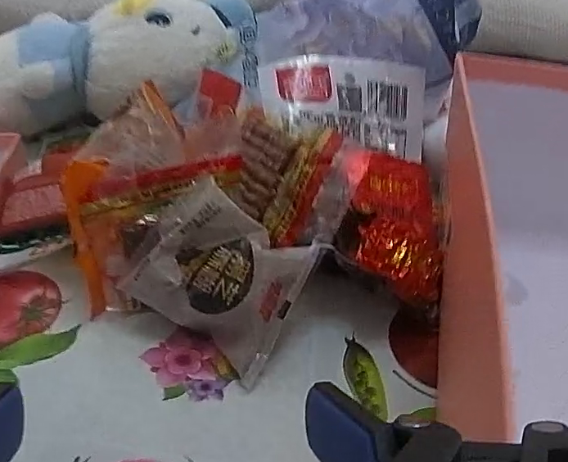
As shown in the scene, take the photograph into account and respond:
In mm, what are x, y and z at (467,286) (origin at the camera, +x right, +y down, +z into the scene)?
(76, 22, 240)

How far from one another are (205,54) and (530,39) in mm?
338

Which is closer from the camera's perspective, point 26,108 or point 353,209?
point 353,209

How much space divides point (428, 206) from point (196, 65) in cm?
21.7

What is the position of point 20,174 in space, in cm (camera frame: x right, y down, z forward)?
(-20.1, -4.5, 43.3)

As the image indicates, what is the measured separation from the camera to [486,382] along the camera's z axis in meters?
0.18

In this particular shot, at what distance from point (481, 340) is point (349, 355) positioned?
0.13 metres

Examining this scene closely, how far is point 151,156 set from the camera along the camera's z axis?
31.8 cm

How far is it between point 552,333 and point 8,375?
1.003 ft

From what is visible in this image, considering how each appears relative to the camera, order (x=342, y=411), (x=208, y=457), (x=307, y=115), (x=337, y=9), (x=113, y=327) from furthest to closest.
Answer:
(x=337, y=9) > (x=307, y=115) > (x=113, y=327) > (x=208, y=457) > (x=342, y=411)

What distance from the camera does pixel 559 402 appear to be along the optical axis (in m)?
0.28

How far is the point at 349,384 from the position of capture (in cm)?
30.1

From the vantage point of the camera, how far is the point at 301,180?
33.2 centimetres

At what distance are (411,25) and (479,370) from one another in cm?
26.6

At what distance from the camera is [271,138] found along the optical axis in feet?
1.14

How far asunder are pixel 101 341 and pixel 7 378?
56 millimetres

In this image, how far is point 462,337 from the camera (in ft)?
0.78

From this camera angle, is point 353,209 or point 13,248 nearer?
point 353,209

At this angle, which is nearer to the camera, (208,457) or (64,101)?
(208,457)

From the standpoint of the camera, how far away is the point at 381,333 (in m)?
0.33

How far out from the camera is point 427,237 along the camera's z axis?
34.6 cm

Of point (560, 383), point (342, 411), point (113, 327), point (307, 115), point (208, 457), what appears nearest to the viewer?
point (342, 411)

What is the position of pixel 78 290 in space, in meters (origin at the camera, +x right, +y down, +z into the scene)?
(-0.123, 0.036, 0.350)
